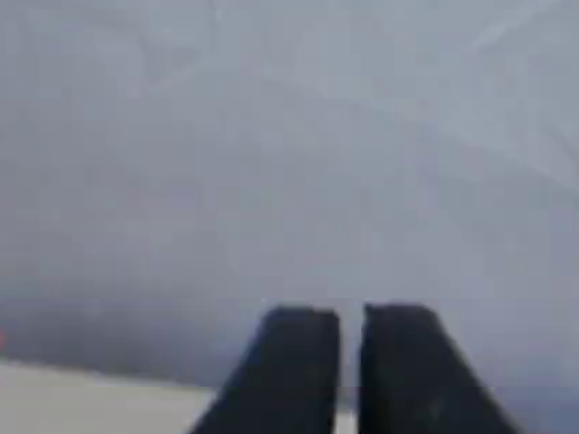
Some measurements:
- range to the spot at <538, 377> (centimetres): 74.6
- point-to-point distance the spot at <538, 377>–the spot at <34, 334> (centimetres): 31.1
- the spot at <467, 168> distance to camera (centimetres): 71.2
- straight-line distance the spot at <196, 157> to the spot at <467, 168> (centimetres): 15.9
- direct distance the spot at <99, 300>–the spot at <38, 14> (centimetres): 18.0
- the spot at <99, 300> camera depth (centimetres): 77.4
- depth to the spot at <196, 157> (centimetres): 73.4
